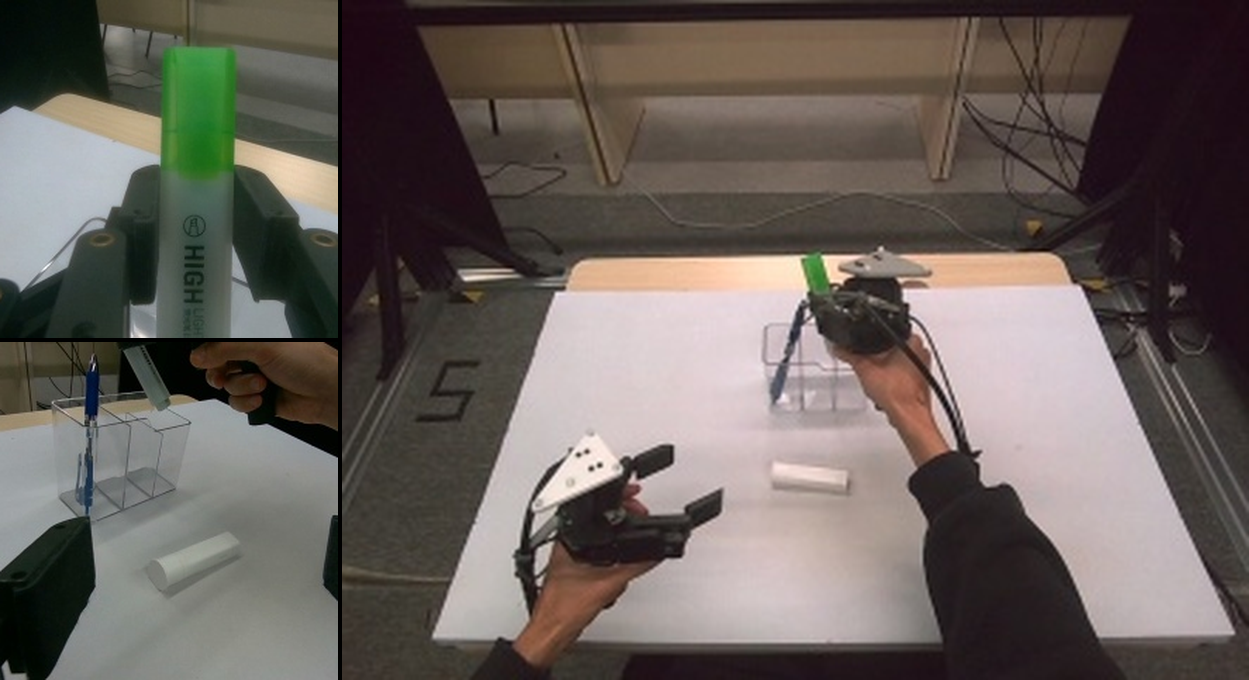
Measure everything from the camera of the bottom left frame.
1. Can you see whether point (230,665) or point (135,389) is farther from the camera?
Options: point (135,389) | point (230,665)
point (135,389)
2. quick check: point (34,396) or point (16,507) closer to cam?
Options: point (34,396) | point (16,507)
point (16,507)
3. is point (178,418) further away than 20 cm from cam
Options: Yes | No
Yes
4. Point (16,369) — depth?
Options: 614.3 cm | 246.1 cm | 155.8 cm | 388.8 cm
155.8 cm
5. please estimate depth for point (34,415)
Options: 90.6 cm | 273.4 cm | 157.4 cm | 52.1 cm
52.1 cm
